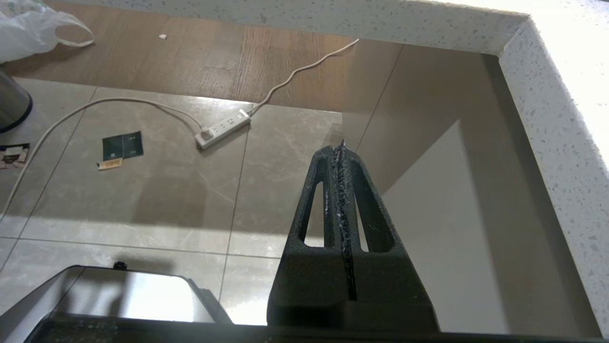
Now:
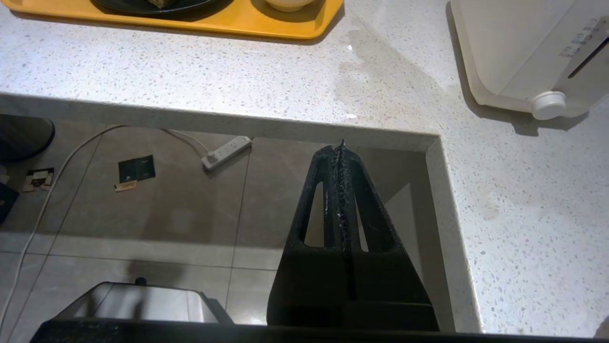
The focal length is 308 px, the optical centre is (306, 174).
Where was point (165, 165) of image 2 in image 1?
[154, 142]
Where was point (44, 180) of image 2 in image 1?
[17, 156]
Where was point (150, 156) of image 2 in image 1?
[138, 132]
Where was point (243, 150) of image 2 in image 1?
[241, 127]
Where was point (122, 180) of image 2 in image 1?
[105, 157]
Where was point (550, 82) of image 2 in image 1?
out of view
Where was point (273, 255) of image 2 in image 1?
[274, 241]
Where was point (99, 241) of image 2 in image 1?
[78, 223]
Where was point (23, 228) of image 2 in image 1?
out of view
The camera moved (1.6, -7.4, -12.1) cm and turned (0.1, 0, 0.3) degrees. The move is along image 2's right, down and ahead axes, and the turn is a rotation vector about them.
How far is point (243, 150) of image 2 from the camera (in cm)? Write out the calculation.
Match in image 1: (241, 127)
Lens distortion: small
Corrected for the turn = (241, 127) rotated by (-0.1, 0, -0.3) degrees = (241, 128)
Shift in y = 128 − 150 = -22 px
Pixels from centre = 128 − 174 = -46 px
Depth = (focal length × move down − pixels from centre × move ahead) ÷ shift = (308 × (-7.4) − (-46) × (-12.1)) ÷ (-22) = (-2279.2 − 556.6) ÷ (-22) = -2835.8 ÷ (-22) = 128.9 cm
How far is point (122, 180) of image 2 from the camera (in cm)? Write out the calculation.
Match in image 1: (105, 157)
Lens distortion: small
Corrected for the turn = (105, 157) rotated by (-0.1, 0, -0.3) degrees = (105, 159)
Shift in y = 159 − 180 = -21 px
Pixels from centre = 159 − 174 = -15 px
Depth = (focal length × move down − pixels from centre × move ahead) ÷ shift = (308 × (-7.4) − (-15) × (-12.1)) ÷ (-21) = (-2279.2 − 181.5) ÷ (-21) = -2460.7 ÷ (-21) = 117.2 cm
